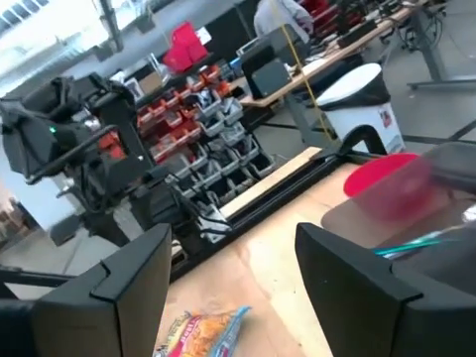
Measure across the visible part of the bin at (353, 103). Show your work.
Physical size: about 37.9 cm
Edges: (331, 123), (391, 105)
Size in the image = sqrt((391 - 331)^2 + (123 - 105)^2) = 63 px
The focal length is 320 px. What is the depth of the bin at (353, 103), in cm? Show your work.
Depth = focal length * physical size / size in the image = 320 * 37.9 / 63 = 192.5 cm
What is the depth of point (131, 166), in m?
0.392
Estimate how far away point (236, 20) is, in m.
4.669
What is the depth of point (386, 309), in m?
0.061
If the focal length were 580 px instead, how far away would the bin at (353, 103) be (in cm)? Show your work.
Depth = focal length * physical size / size in the image = 580 * 37.9 / 63 = 348.9 cm
